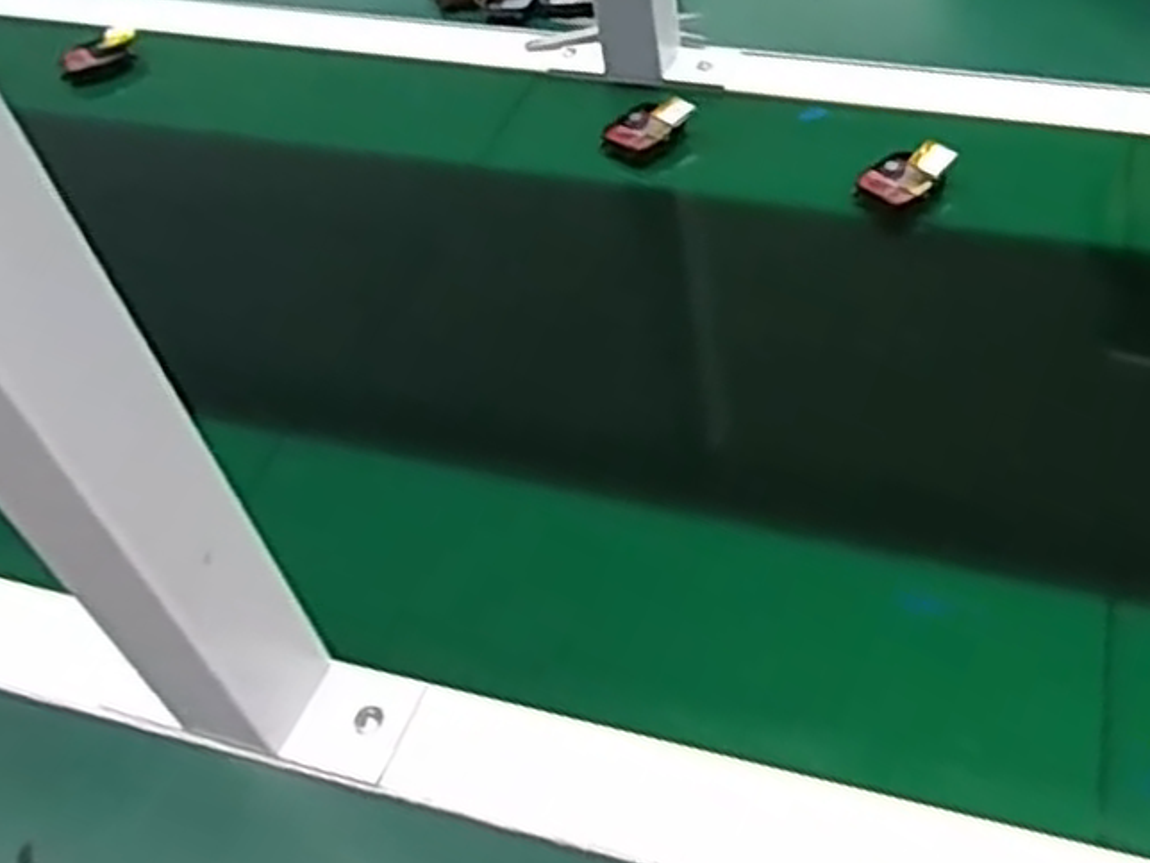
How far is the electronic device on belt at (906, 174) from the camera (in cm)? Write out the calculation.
Edges: (856, 191), (958, 153)
Real size ≈ 6.0 cm
Apparent size = √((958 − 856)² + (191 − 153)²) = 109 px
Focal length ≈ 1150 px
Distance = focal length × real size ÷ apparent size = 1150 × 6.0 ÷ 109 = 63.3 cm
